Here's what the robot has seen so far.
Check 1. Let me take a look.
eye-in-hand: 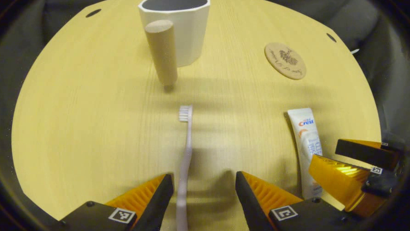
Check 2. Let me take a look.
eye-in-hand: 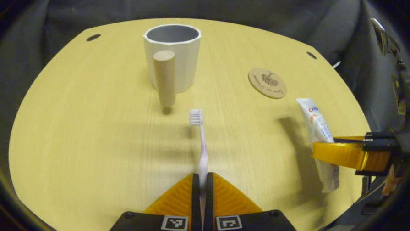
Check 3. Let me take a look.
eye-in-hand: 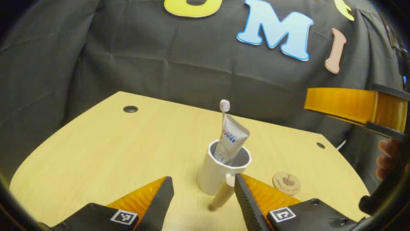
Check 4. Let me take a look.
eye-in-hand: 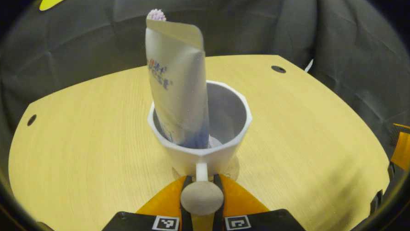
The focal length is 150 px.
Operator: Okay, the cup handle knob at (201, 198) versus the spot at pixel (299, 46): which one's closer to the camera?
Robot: the cup handle knob at (201, 198)
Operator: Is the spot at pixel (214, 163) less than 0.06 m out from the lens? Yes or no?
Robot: no
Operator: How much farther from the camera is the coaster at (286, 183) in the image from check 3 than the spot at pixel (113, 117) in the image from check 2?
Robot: 0.112 m
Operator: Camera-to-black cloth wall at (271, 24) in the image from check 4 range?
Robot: 0.436 m
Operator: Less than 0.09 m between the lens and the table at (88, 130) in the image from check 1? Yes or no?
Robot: no
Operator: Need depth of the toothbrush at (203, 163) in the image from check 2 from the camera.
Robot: 0.142 m
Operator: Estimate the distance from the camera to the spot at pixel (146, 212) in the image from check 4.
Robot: 0.066 m
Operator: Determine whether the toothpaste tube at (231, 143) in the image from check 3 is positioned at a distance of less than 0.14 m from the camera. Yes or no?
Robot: no
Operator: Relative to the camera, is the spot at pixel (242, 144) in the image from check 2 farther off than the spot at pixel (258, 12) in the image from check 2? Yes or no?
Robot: no
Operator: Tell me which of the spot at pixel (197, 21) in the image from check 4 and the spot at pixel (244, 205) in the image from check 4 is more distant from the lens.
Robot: the spot at pixel (197, 21) in the image from check 4
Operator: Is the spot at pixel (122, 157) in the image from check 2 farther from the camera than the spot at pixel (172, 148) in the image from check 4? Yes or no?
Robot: yes
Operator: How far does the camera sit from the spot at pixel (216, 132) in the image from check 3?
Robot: 0.492 m
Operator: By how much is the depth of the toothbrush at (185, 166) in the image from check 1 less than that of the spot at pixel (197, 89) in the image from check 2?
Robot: 0.088 m
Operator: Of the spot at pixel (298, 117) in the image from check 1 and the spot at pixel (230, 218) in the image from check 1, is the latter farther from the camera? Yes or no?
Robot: no
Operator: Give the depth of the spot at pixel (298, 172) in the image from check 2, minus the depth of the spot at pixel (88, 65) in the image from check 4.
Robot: -0.221 m
